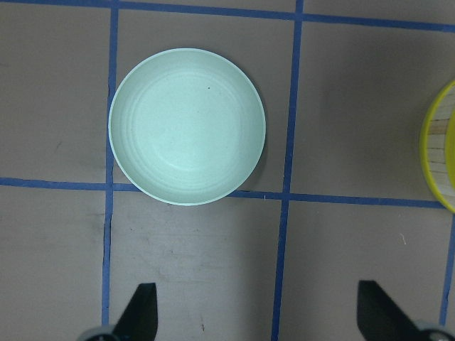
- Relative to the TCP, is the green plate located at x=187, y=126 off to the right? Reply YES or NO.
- NO
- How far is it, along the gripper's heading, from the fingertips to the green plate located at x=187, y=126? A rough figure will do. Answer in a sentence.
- The approach depth from the fingertips to the green plate located at x=187, y=126 is about 29 centimetres.
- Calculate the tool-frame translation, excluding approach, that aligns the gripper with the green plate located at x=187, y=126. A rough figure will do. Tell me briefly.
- Move 7 centimetres to the left and 9 centimetres up.
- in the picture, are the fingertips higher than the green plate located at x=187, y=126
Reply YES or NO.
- NO.
